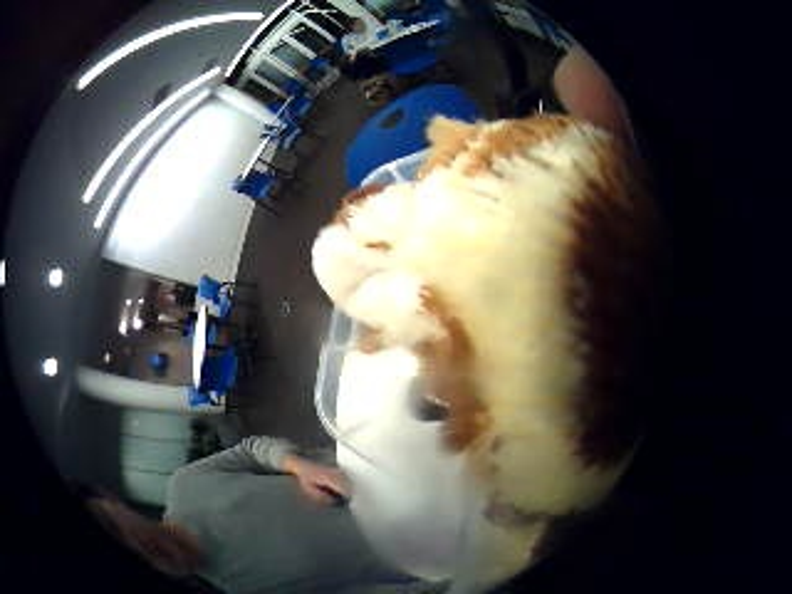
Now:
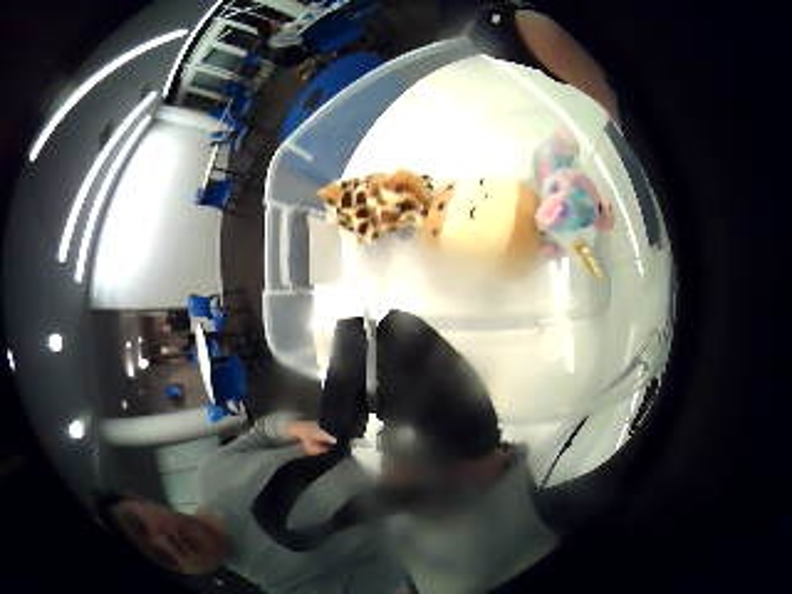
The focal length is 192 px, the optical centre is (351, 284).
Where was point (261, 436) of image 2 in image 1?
[248, 458]
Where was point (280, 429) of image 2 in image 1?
[274, 457]
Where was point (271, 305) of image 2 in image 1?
[330, 366]
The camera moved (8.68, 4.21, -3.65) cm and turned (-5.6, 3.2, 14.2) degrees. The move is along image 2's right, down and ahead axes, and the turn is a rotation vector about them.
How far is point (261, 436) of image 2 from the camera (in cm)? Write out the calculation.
Match in image 1: (248, 458)
Lens distortion: too large to triangulate
Depth by eye ≈ 43.5 cm
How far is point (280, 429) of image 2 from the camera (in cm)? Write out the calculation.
Match in image 1: (274, 457)
Lens distortion: too large to triangulate
Depth by eye ≈ 43.0 cm
